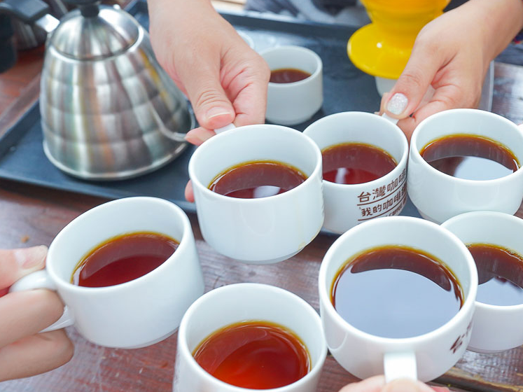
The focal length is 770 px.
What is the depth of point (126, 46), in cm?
60.1
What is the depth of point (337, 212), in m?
0.487
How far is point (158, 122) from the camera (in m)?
0.622
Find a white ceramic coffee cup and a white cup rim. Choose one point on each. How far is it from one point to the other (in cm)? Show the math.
White ceramic coffee cup: pixel (129, 299), depth ≈ 40.8 cm
White cup rim: pixel (412, 339), depth ≈ 36.9 cm
Gap in the image plane ≈ 14.8 cm
Depth gap = 40.8 - 36.9 = 3.9 cm
Distance = sqrt(gap in the image plane^2 + depth gap^2) = sqrt(14.8^2 + 3.9^2) = 15.3 cm
